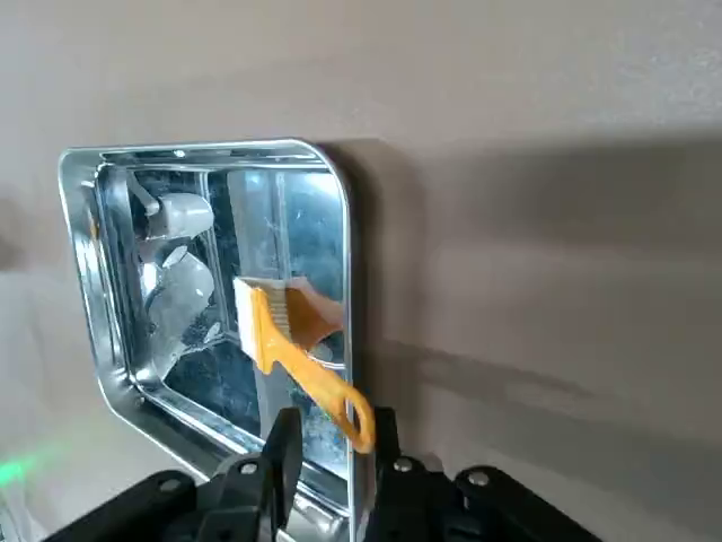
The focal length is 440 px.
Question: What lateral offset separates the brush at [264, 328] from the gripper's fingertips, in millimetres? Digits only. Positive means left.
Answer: 35

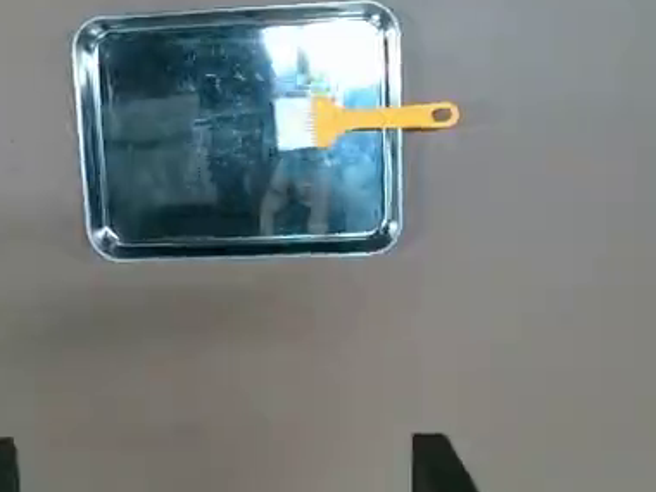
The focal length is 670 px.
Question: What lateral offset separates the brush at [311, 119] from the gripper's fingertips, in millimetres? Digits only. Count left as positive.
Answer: -52

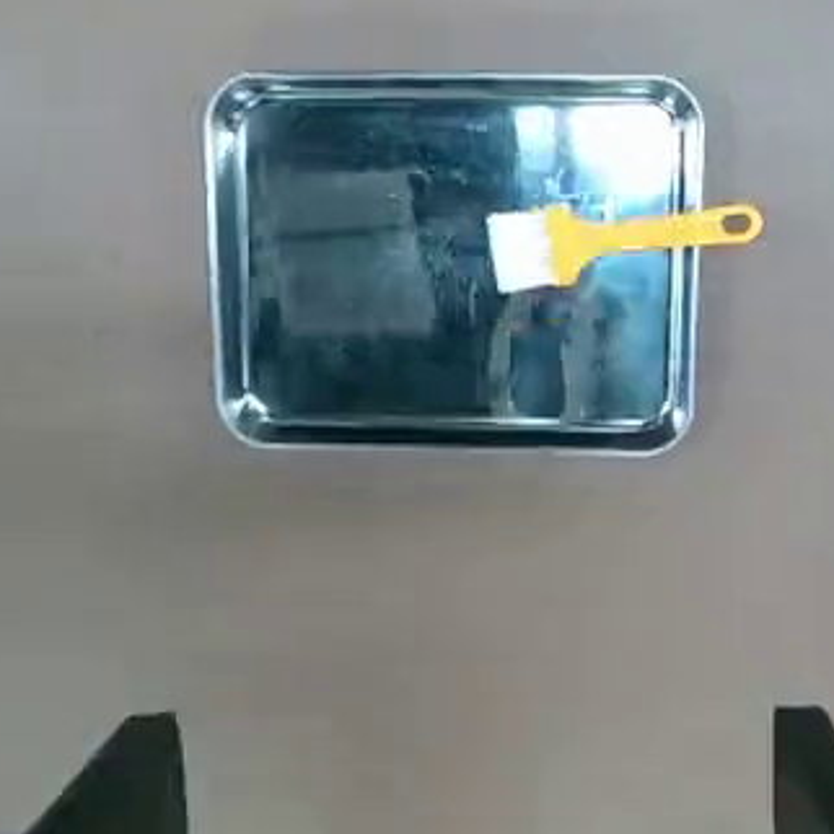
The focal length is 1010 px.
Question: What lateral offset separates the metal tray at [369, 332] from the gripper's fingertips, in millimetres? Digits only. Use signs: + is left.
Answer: 92

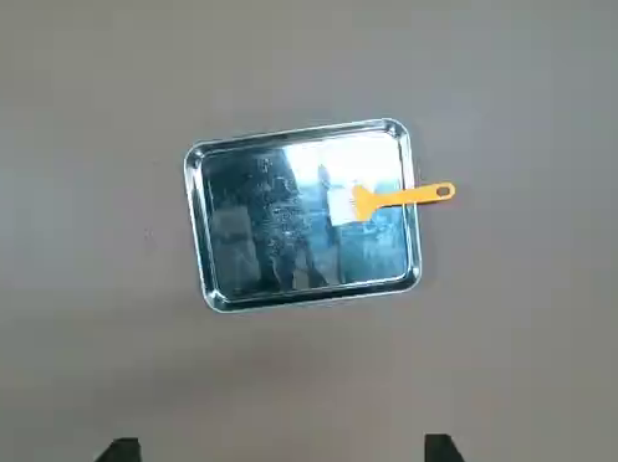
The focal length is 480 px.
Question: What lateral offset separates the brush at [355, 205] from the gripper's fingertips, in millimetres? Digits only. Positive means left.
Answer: -57

